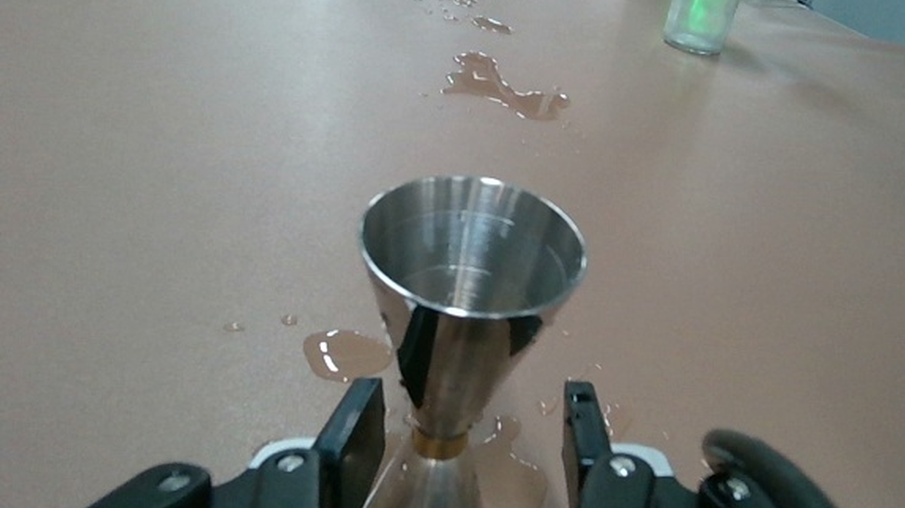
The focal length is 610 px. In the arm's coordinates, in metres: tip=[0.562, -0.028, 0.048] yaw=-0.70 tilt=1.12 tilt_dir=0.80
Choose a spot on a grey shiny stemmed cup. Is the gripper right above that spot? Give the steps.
Grey shiny stemmed cup: at (466, 289)
Where the gripper would land: (471, 431)
Offset right in the picture ~ -0.007 m
Offset up in the picture ~ 0.006 m
Picture right, in the arm's axes = (cos(yaw), sin(yaw)) = (cos(-0.70), sin(-0.70)) = (0.765, -0.644)
Picture up, in the arm's axes = (-sin(yaw), cos(yaw)) = (0.644, 0.765)
Move = offset right * picture right + offset up * picture up = -0.007 * (0.765, -0.644) + 0.006 * (0.644, 0.765) = (-0.001, 0.009) m
New position = tip + move = (0.562, -0.028) + (-0.001, 0.009) = (0.561, -0.019) m
Length of the move = sqrt((-0.001)**2 + 0.009**2) = 0.009 m
Lined up (within 0.02 m)? 0.009 < 0.02, so yes
